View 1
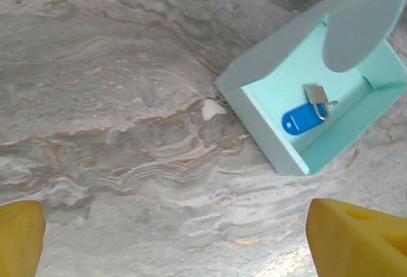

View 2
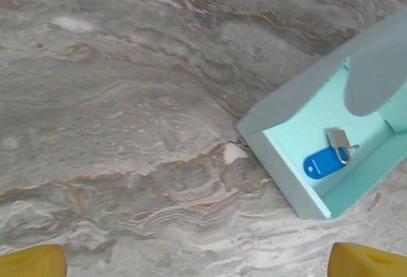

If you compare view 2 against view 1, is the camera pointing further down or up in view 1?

Down.

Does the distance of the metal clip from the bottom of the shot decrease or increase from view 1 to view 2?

Decrease.

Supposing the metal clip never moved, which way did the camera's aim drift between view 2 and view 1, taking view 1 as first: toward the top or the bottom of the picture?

The top.

